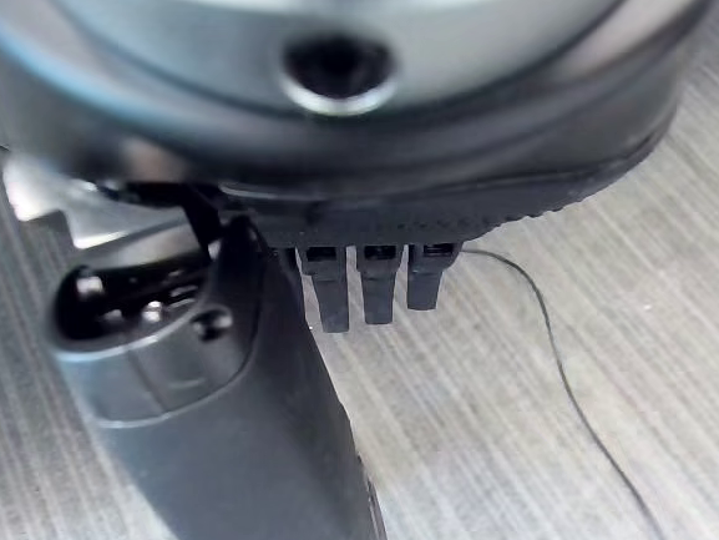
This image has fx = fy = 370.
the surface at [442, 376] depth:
57.9 cm.
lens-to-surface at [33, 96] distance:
5.0 cm.
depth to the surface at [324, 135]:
4.9 cm.
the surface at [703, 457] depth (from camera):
54.4 cm.
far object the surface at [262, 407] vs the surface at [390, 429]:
The surface at [390, 429].
